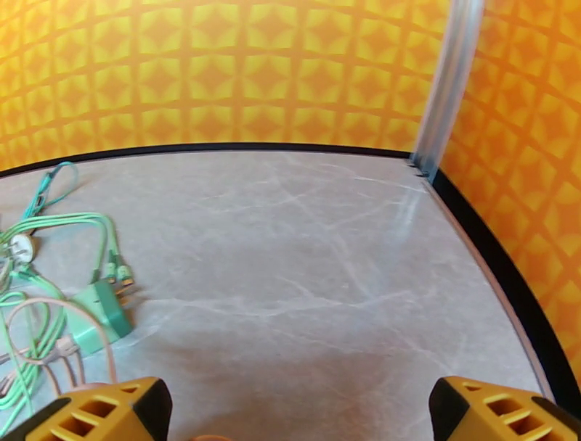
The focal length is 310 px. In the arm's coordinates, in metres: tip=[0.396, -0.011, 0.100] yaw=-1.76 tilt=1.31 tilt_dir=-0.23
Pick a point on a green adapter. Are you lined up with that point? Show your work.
Green adapter: at (102, 318)
Spot straight below the gripper: (282, 435)
Offset right in the image: about -0.125 m
Offset up in the image: about 0.052 m
Image right, in the arm's axes = (cos(yaw), sin(yaw)) = (cos(-1.76), sin(-1.76)) = (-0.188, -0.982)
Image up, in the arm's axes = (-sin(yaw), cos(yaw)) = (0.982, -0.188)
Move = offset right * image right + offset up * image up = -0.125 * (-0.188, -0.982) + 0.052 * (0.982, -0.188) = (0.075, 0.113) m
Goal = tip + move = (0.396, -0.011) + (0.075, 0.113) = (0.471, 0.102) m
Distance to move = sqrt(0.075^2 + 0.113^2) = 0.136 m
Lined up (within 0.02 m)? 0.136 >= 0.02, so no
